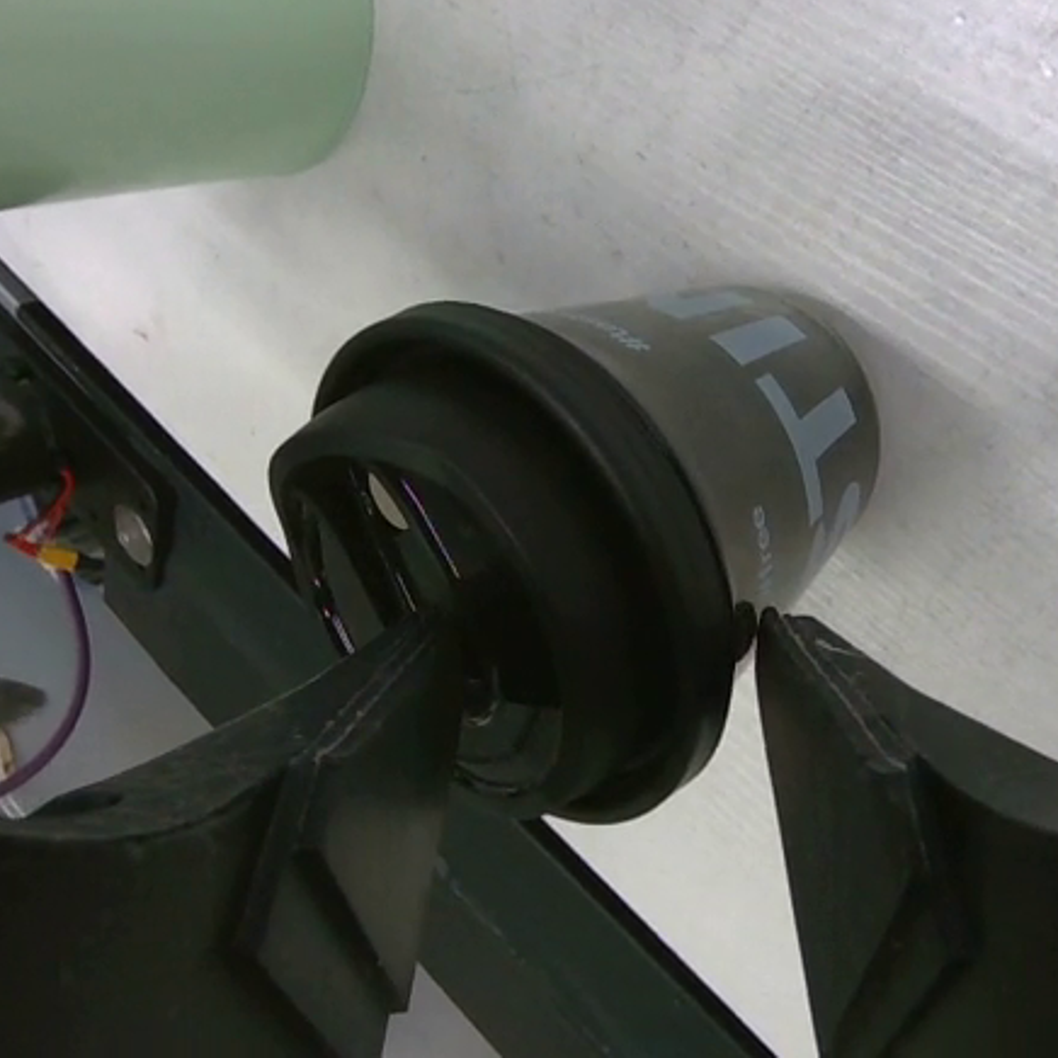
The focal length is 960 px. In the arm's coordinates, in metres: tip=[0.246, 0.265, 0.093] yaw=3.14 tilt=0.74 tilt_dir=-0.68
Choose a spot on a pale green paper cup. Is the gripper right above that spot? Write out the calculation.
Pale green paper cup: pixel (49, 44)
Spot straight below the gripper: (595, 592)
Gap right in the image ≈ -0.153 m
Gap up in the image ≈ 0.079 m
Image right, in the arm's axes = (cos(yaw), sin(yaw)) = (cos(3.14), sin(3.14)) = (-1.000, 0.002)
Image up, in the arm's axes = (-sin(yaw), cos(yaw)) = (-0.002, -1.000)
Move = gap right · image right + gap up · image up = -0.153 · (-1.000, 0.002) + 0.079 · (-0.002, -1.000) = (0.153, -0.079) m
New position = tip + move = (0.246, 0.265) + (0.153, -0.079) = (0.399, 0.186) m
Length of the move = √(0.153² + (-0.079)²) = 0.172 m
Lined up (within 0.02 m)? 0.172 ≥ 0.02, so no
